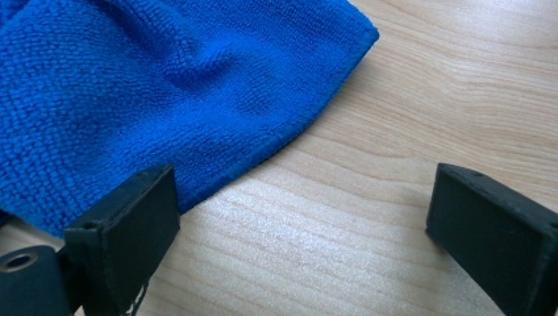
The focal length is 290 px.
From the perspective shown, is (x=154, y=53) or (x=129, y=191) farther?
(x=154, y=53)

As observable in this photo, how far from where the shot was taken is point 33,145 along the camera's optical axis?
0.10 meters

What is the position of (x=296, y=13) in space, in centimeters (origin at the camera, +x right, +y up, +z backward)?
(0.8, 6.1, -12.1)

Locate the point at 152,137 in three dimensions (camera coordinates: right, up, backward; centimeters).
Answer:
(-4.6, 0.7, -10.4)

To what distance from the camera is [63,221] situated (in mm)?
83

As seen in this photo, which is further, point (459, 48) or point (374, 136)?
point (459, 48)

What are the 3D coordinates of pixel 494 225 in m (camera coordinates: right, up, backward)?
(0.048, -0.015, -0.063)

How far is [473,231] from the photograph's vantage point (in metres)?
0.07

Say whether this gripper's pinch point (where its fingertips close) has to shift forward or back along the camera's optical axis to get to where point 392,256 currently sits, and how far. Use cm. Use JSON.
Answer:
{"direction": "back", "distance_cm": 1.8}

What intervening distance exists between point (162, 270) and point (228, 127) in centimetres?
5.4

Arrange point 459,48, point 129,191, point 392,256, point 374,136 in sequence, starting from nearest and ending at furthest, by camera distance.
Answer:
1. point 129,191
2. point 392,256
3. point 374,136
4. point 459,48

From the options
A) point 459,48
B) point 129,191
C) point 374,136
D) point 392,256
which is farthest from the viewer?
point 459,48

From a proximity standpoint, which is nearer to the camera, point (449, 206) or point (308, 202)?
point (449, 206)

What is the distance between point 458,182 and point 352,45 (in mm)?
73

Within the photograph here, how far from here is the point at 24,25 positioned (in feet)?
0.33

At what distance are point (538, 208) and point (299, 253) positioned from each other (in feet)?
0.21

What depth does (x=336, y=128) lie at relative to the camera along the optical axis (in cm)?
11.8

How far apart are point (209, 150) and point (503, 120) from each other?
12.2 cm

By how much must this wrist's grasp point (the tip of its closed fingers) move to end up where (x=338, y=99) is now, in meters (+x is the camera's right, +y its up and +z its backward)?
(0.018, 0.032, -0.012)

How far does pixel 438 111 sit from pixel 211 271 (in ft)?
0.36

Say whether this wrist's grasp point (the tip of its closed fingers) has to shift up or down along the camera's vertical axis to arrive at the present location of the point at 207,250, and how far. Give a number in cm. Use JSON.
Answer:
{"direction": "down", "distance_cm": 2.5}

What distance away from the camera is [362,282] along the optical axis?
0.09 metres

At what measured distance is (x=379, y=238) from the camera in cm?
9.7

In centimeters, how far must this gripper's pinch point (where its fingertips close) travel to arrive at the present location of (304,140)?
1.4

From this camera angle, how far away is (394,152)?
0.369ft

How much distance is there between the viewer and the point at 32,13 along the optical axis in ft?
0.34
